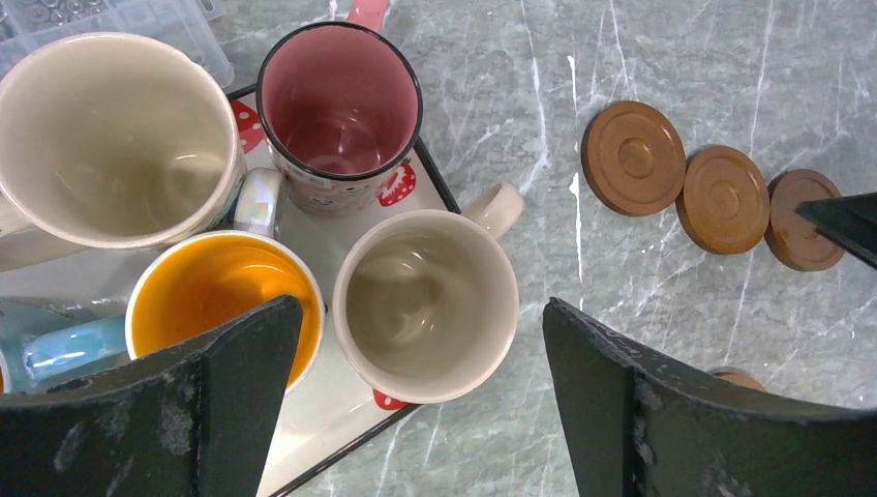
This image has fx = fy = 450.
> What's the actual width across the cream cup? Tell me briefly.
The true width of the cream cup is 90 millimetres.
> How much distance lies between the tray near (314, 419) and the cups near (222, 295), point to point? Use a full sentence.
The segment joining the tray and the cups has a length of 111 millimetres.
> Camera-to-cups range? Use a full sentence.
In this image, the depth of the cups is roughly 307 millimetres.
